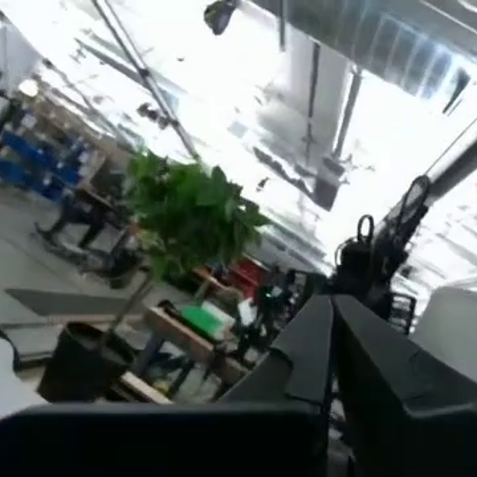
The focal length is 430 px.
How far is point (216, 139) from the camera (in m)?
4.89
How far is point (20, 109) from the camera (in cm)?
474.8
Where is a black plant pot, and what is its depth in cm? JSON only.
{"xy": [85, 370], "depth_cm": 61.3}
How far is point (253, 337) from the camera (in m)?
2.01
